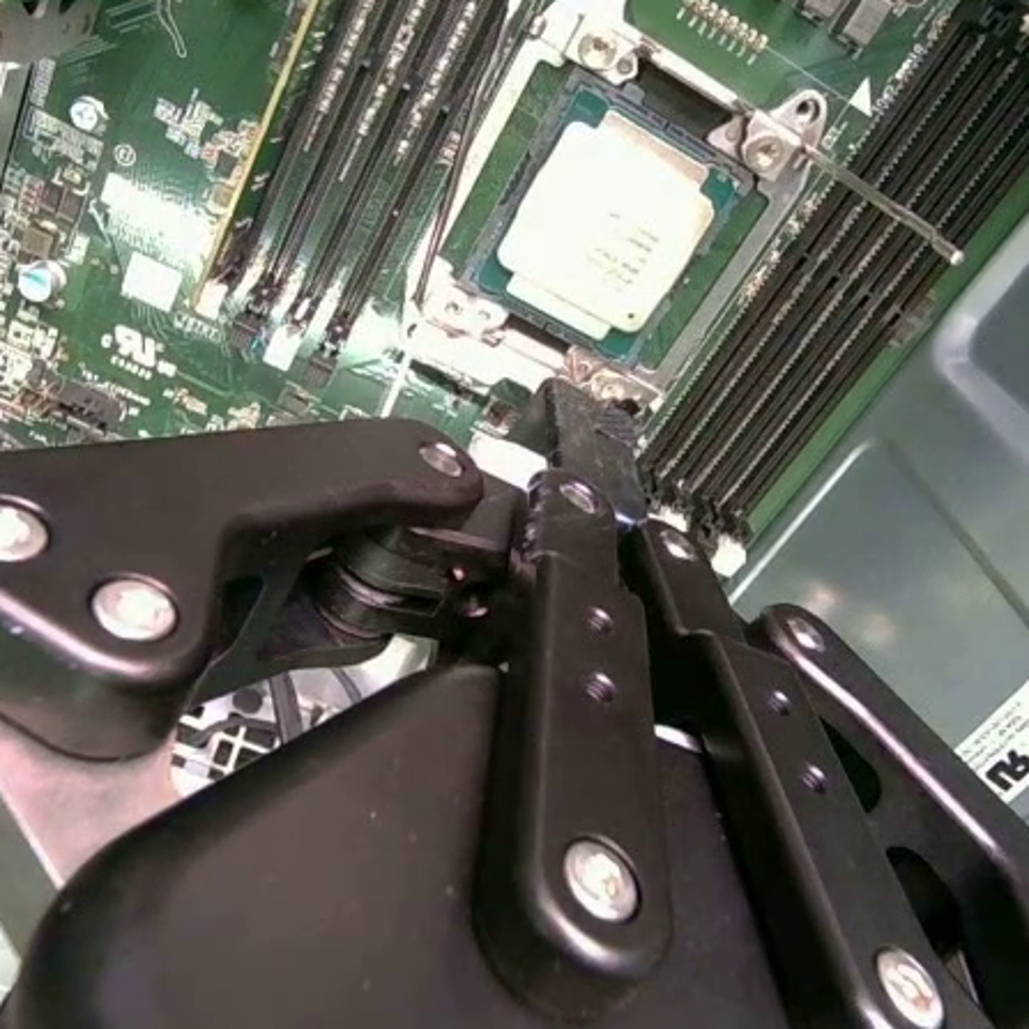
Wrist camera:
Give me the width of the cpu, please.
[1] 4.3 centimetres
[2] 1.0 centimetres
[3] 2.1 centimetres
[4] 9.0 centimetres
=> 1
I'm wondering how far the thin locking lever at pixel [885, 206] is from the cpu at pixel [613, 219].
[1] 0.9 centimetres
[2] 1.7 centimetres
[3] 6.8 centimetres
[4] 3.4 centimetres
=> 3
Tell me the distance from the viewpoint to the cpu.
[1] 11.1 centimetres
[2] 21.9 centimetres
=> 2
